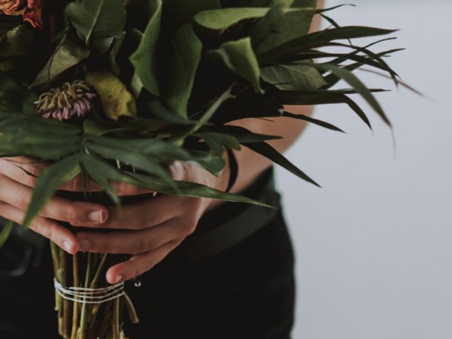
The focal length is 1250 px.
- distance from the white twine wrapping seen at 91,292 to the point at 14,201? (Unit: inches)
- 4.0 inches
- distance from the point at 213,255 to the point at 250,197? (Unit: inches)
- 2.7 inches
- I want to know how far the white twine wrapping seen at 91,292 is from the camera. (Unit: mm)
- Approximately 1015 millimeters.
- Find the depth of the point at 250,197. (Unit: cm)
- It's roughly 119.2 centimeters from the lens.
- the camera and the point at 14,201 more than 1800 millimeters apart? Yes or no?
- No
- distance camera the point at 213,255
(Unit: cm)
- It's 116.7 centimeters away.
